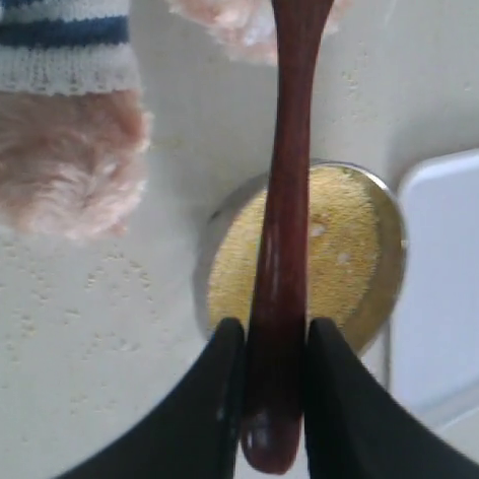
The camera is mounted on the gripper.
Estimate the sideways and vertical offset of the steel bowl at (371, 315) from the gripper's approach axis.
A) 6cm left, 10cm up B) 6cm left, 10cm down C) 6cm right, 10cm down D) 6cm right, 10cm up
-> C
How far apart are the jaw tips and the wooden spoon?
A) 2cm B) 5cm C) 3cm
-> A
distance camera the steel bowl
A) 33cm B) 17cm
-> A
